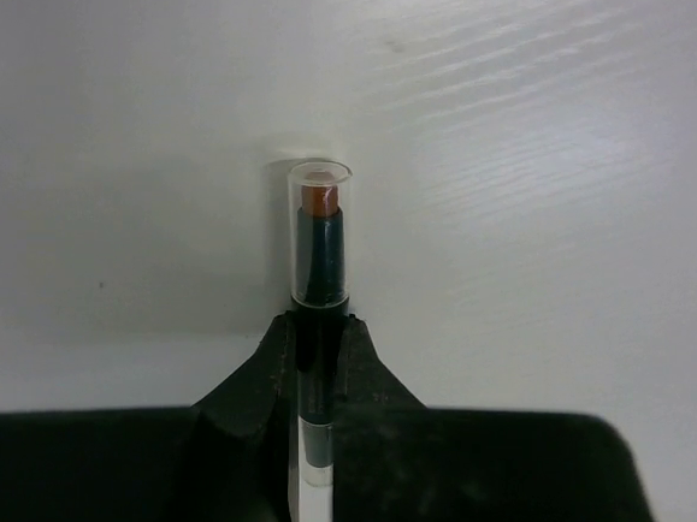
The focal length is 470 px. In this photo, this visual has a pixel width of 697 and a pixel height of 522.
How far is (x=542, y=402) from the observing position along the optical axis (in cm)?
18.7

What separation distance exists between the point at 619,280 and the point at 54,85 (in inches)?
6.90

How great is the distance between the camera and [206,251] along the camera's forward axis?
0.136m

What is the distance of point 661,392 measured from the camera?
19.4 cm

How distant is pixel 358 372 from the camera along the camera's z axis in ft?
0.318

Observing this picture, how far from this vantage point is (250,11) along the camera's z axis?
10.7 cm

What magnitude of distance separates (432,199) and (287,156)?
0.141ft

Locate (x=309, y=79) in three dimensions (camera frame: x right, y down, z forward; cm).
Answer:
(-0.9, -4.4, 11.6)

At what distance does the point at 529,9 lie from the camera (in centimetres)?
11.3

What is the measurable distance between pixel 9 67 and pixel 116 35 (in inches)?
1.01

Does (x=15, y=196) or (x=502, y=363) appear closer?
(x=15, y=196)

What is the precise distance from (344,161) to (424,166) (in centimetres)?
2.2

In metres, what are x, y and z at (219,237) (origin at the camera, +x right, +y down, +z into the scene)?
(-0.037, -0.007, 0.134)

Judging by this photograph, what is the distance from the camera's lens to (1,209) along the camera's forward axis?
0.402 feet

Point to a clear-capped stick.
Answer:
(318, 237)

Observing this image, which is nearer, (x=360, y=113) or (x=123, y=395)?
(x=360, y=113)

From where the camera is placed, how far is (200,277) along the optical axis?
14.0 centimetres

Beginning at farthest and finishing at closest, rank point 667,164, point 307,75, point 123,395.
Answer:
point 123,395, point 667,164, point 307,75
